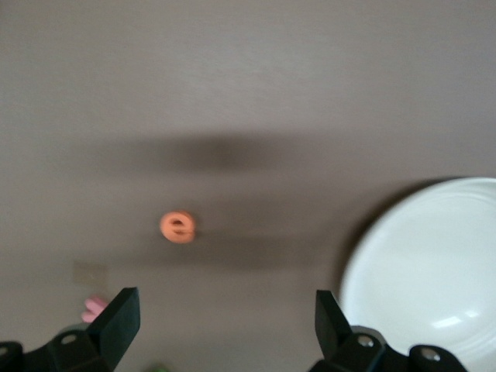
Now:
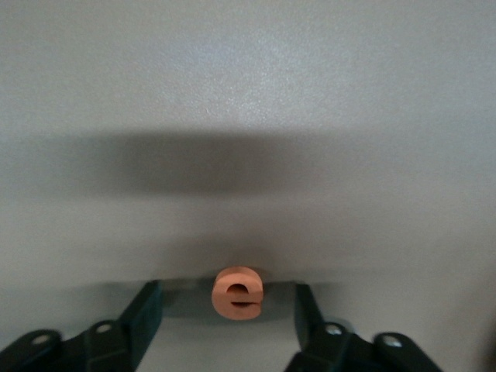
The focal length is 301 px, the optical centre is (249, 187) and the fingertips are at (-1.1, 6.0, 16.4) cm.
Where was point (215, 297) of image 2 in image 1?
[163, 229]
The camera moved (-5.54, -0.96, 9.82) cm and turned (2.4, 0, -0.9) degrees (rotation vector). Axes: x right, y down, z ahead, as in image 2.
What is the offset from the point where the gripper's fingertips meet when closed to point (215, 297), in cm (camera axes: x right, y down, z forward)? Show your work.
In image 1: (163, 229)
Lens distortion: small
Corrected for the turn = (163, 229) rotated by (-2.4, 0, 0.9) degrees = (162, 241)
Shift in y = 241 − 297 = -56 px
Pixels from centre = 241 − 187 = 54 px
Depth = (focal length × move down − pixels from centre × move ahead) / shift = (301 × (-0.96) − 54 × 9.82) / (-56) = (-288.96 − 530.28) / (-56) = -819.24 / (-56) = 14.6 cm
Right of the camera = (x − centre x) × depth / focal length = (215 − 249) × 14.6 / 301 = -1.6 cm
Down from the camera = (y − centre y) × depth / focal length = (297 − 187) × 14.6 / 301 = 5.3 cm
Offset = (right, down, depth) − fingertips = (-1.6, 5.3, 14.6) − (-1.1, 6.0, 16.4) = (-0.5, -0.7, -1.8) cm
Between the fingers? yes
